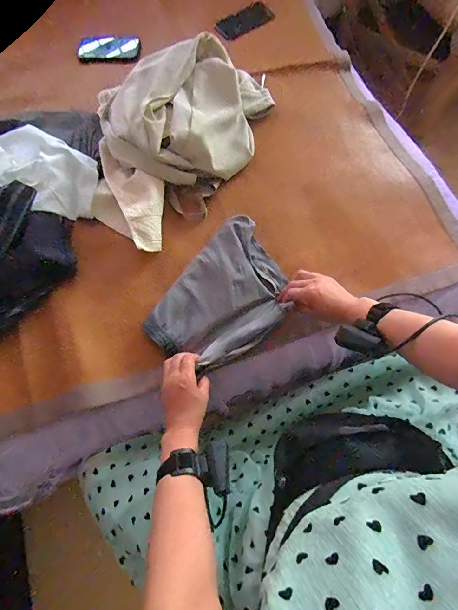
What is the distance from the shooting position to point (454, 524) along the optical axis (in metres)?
0.23

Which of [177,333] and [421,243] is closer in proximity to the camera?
[177,333]

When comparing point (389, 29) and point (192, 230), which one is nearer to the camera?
point (192, 230)

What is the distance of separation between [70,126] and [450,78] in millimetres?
1405

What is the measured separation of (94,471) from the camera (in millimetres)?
600

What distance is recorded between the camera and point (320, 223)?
2.301ft

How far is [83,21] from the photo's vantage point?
3.163ft

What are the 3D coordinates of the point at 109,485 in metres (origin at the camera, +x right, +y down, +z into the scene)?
(-0.205, 0.312, 0.570)

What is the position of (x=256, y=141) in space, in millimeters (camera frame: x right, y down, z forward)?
(62, -373, 755)

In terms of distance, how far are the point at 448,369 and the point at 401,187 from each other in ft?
1.52

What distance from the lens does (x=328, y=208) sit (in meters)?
0.71

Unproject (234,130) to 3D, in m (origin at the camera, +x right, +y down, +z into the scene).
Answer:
(0.012, -0.376, 0.711)

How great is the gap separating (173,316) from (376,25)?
5.142 ft

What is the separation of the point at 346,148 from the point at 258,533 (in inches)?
30.55

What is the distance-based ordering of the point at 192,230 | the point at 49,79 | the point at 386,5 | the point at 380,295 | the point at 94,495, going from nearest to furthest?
the point at 94,495 → the point at 380,295 → the point at 192,230 → the point at 49,79 → the point at 386,5

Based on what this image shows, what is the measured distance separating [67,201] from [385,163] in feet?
2.31

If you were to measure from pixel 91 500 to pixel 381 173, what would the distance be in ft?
2.85

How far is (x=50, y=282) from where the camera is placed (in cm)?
66.1

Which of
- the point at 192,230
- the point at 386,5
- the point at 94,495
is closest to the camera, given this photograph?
the point at 94,495

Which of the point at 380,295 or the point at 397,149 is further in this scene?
the point at 397,149

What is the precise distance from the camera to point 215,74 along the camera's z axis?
27.68 inches

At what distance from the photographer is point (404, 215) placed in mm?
698

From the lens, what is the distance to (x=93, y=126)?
0.80 meters
